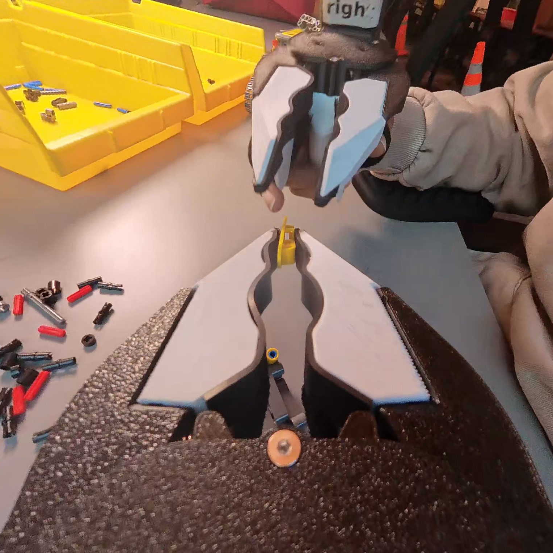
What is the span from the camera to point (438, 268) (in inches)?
11.10

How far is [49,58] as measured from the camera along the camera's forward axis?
0.424 meters

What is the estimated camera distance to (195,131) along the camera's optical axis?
42.1 centimetres

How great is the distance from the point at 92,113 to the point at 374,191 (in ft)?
1.329

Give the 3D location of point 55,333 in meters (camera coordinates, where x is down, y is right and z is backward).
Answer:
(0.036, -0.141, -0.199)

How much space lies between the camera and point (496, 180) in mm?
315

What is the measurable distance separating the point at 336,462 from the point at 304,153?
20.9cm

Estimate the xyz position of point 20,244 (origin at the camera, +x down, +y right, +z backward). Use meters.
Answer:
(-0.027, -0.208, -0.250)

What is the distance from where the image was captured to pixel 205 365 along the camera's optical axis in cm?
7.4

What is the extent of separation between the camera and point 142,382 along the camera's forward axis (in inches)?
2.78

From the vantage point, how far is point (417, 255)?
29.1 cm

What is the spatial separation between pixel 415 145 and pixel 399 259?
11.5 centimetres

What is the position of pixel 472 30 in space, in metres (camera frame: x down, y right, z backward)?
(-3.507, 2.791, -3.809)

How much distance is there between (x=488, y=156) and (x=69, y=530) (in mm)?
398

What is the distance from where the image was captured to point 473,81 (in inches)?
70.85

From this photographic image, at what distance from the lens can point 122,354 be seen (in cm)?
7.7

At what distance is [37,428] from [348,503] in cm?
18.9
